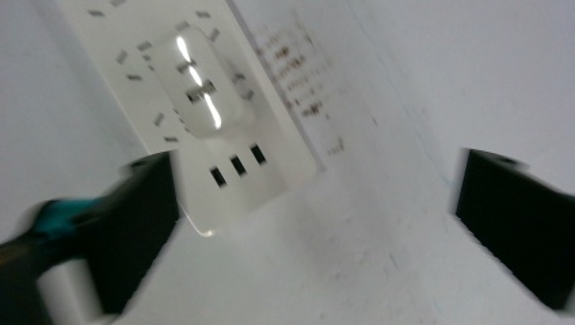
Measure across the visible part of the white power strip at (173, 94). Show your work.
Actual size ≈ 8.4 cm
Edge pixels: (130, 121), (251, 48)
Size in the image = √((251 - 130)² + (121 - 48)²) = 141 px
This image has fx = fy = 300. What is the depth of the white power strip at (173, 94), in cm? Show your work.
Distance = focal length × actual size / size in the image = 300 × 8.4 / 141 = 17.9 cm
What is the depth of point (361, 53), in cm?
21.4
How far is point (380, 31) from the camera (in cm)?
21.5
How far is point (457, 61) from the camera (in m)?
0.22
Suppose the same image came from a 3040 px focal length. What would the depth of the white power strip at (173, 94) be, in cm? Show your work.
Distance = focal length × actual size / size in the image = 3040 × 8.4 / 141 = 181.1 cm
